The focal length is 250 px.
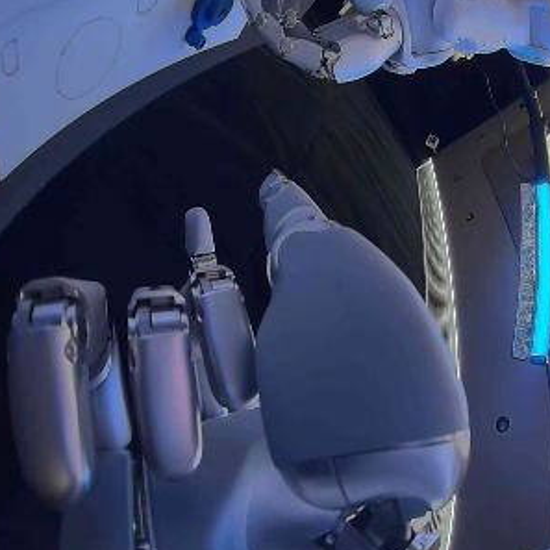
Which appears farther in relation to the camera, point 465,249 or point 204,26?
point 465,249

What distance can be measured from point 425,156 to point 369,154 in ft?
3.992

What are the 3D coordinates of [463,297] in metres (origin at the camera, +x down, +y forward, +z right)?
(0.131, 1.415, 1.278)

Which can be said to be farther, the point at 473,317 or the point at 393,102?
the point at 393,102

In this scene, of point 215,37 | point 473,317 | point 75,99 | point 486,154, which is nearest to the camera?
point 75,99

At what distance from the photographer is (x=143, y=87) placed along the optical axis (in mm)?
266

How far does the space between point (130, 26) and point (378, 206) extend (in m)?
1.553

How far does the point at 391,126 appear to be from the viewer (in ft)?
7.161

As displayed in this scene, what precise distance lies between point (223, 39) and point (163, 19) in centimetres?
17.1

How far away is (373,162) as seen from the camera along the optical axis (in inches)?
63.40

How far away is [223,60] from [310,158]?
0.703 metres

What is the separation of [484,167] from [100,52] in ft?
8.979

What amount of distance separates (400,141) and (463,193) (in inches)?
30.30

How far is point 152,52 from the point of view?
199mm

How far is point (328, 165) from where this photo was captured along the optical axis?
1.151m

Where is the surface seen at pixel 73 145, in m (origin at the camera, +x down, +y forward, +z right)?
(-0.111, 0.202, -0.218)

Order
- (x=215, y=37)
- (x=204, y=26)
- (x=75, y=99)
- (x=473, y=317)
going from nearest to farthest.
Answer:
(x=75, y=99) < (x=204, y=26) < (x=215, y=37) < (x=473, y=317)

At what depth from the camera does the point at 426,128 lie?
7.096ft

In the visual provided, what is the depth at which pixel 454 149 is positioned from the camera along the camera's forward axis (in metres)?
2.175

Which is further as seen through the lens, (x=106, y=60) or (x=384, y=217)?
(x=384, y=217)

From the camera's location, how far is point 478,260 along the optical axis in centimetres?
145.0

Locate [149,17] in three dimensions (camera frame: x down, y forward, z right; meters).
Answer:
(-0.178, 0.154, -0.109)

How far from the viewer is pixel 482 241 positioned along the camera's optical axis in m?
1.486
